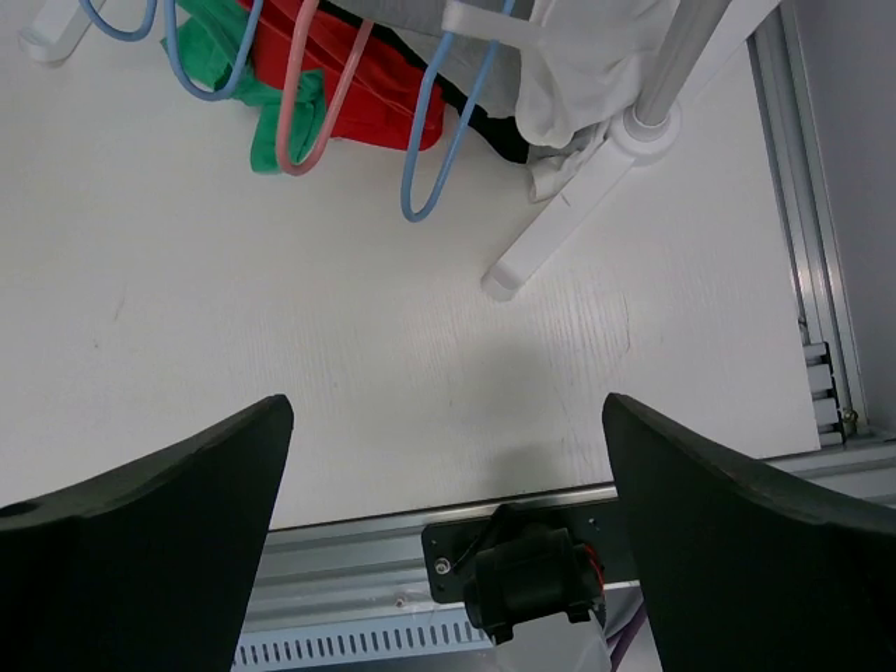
In this gripper-camera view, which is farther from the fingertips: the black fabric @ (x=499, y=132) or the teal garment @ (x=226, y=24)?
The teal garment.
Could you check if the red garment @ (x=381, y=101) is to the left or right of the teal garment @ (x=226, y=24) in this image?
Right.
